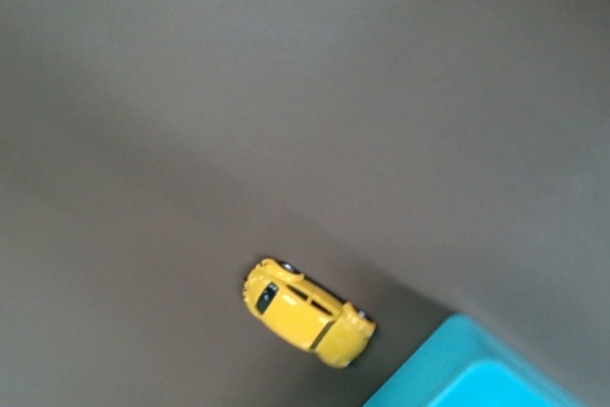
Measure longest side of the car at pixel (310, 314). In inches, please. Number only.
4.2

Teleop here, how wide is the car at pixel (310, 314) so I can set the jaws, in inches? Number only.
2.0

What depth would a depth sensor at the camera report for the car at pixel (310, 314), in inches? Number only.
14.3

